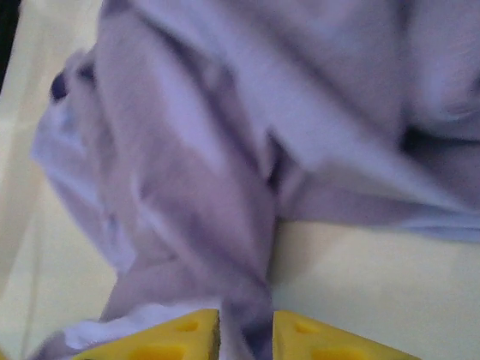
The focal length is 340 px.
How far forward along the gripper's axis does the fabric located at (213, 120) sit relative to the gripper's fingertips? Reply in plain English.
Approximately 10.5 centimeters.
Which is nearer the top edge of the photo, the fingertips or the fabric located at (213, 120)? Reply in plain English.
The fabric located at (213, 120) is nearer the top of the photo than the fingertips.
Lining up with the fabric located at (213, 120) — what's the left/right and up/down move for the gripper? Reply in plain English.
Shift it 1.8 centimeters left and 3.4 centimeters up.
